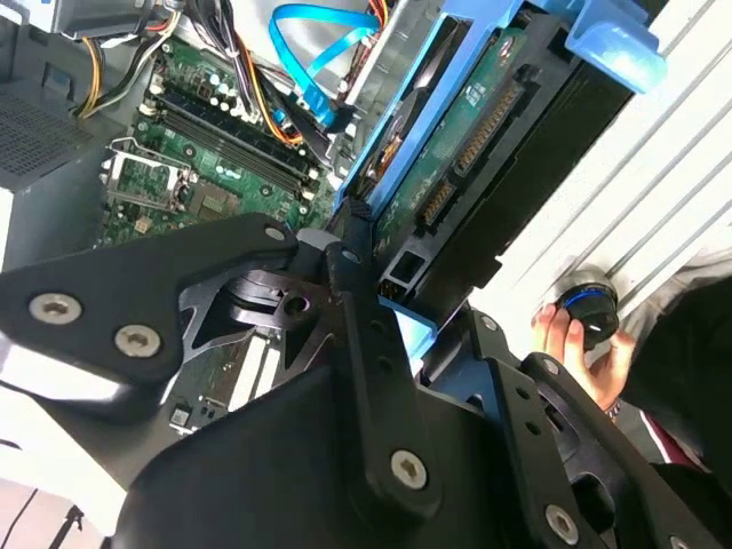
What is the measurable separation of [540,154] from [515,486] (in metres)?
0.070

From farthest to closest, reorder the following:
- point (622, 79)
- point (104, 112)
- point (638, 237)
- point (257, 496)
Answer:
point (638, 237) > point (104, 112) > point (622, 79) > point (257, 496)

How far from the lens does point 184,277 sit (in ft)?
0.274

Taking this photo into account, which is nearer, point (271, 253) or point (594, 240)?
point (271, 253)

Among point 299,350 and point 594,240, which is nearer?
point 299,350

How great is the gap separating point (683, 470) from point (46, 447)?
31.53 inches

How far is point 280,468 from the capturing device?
0.207ft

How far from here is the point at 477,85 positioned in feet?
0.370

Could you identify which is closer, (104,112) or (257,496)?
(257,496)

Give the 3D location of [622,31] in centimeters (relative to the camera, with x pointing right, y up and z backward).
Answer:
(4.9, 4.6, -8.5)

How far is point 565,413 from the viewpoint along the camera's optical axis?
10.6cm

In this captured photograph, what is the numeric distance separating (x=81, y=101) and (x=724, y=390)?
0.888 metres

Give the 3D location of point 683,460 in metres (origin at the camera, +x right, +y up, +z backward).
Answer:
(0.594, -0.349, -0.833)

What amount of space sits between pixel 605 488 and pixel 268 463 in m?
0.071

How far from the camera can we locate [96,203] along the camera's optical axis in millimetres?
420

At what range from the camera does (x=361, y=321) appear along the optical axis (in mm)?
90

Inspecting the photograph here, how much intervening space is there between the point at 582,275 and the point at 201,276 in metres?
0.470

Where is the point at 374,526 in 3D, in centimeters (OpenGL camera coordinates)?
(0.1, -3.4, -6.0)

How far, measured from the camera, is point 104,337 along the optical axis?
0.212 ft

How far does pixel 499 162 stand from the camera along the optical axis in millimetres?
105

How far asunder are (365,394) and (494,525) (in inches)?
1.10

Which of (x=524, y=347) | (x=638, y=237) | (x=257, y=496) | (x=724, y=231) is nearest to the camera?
(x=257, y=496)

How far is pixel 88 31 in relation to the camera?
0.251 metres
